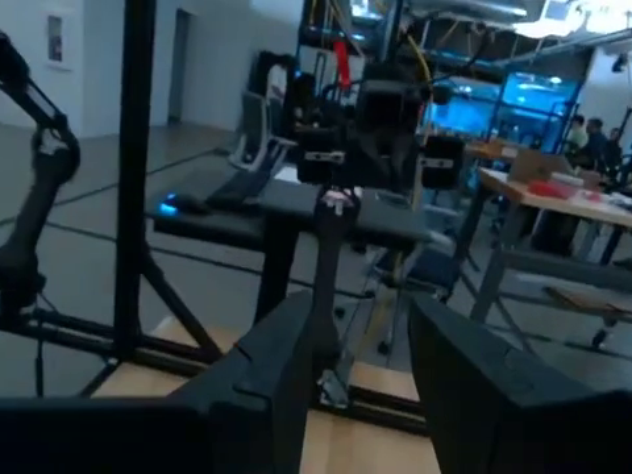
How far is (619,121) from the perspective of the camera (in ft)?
16.845

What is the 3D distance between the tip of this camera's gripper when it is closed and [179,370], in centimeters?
71.2

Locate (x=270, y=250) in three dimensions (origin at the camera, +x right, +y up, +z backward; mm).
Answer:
(-113, -34, -1064)

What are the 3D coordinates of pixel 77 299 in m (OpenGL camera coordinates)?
(-1.391, -0.364, -2.469)

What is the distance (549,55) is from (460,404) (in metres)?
6.113

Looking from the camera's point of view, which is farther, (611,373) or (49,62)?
(49,62)

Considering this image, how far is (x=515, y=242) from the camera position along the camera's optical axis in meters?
2.383

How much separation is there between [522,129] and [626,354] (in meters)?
3.063

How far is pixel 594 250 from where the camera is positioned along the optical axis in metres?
2.744

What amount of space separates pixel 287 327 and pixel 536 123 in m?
5.802

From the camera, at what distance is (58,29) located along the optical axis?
4.508 m

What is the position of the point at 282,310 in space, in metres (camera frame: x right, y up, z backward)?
(-0.007, -0.016, -0.093)

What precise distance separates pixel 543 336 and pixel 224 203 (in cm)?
256.7

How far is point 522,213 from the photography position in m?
2.327

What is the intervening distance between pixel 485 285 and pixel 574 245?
30.02 inches

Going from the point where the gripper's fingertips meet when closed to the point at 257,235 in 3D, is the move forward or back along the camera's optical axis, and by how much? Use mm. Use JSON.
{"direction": "forward", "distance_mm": 993}

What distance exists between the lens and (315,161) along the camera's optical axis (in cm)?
48.6

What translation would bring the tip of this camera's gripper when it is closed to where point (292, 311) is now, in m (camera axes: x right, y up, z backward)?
(-0.015, 0.003, 0.017)

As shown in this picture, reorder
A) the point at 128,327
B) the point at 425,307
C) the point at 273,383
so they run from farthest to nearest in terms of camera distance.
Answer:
the point at 128,327, the point at 425,307, the point at 273,383

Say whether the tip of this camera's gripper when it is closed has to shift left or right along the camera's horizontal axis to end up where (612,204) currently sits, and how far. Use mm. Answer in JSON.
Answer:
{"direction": "right", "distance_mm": 1679}

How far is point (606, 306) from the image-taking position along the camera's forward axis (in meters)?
2.685

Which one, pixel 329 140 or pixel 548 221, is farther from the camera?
pixel 548 221

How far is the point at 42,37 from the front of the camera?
453.3 centimetres

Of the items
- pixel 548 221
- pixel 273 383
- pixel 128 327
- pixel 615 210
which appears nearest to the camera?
pixel 273 383

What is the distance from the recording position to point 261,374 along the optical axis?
65 mm

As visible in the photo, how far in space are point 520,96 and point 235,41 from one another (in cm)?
363.1

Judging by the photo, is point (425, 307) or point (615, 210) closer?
point (425, 307)
